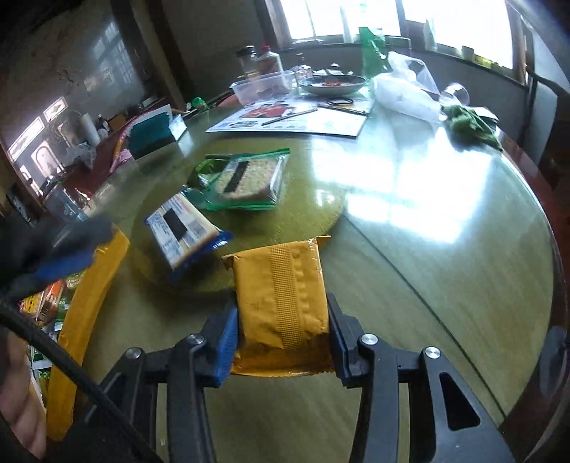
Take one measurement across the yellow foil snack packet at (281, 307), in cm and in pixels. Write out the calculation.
Real size ≈ 4.3 cm
Opposite edges: (238, 311), (327, 304)
Size in pixels = √((327 − 238)² + (311 − 304)²) = 89 px
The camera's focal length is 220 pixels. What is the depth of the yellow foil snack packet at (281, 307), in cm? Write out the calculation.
Depth = focal length × real size / size in pixels = 220 × 4.3 / 89 = 10.6 cm
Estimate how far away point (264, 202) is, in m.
0.217
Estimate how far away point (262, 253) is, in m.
0.111
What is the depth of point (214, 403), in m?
0.141
